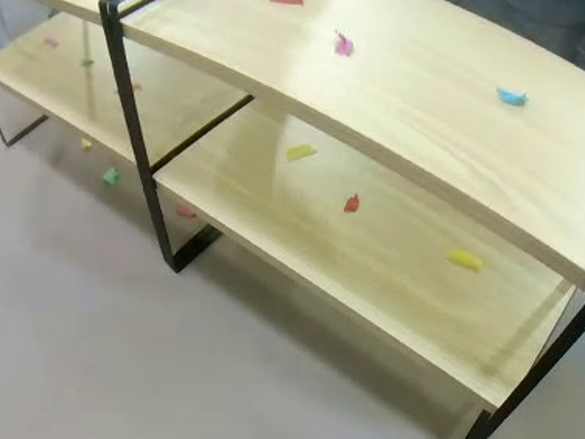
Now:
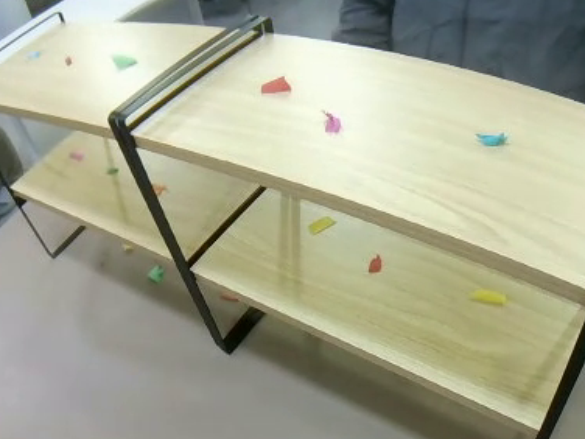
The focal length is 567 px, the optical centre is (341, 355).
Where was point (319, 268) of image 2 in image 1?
[291, 198]
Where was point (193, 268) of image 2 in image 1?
[156, 176]
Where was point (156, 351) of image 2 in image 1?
[101, 258]
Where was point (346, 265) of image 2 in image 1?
[320, 199]
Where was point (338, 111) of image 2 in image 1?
[351, 34]
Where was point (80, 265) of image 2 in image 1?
[34, 157]
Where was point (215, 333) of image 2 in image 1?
[166, 249]
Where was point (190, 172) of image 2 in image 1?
[169, 75]
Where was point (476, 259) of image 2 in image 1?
[480, 219]
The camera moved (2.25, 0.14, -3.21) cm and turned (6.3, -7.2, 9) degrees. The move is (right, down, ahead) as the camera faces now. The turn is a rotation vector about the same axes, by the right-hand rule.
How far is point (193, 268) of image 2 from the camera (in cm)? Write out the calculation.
Same point in image 1: (156, 176)
Lens distortion: too large to triangulate
Depth ≈ 54.9 cm
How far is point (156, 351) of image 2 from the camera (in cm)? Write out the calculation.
Same point in image 1: (101, 258)
Lens distortion: too large to triangulate
Depth ≈ 66.6 cm
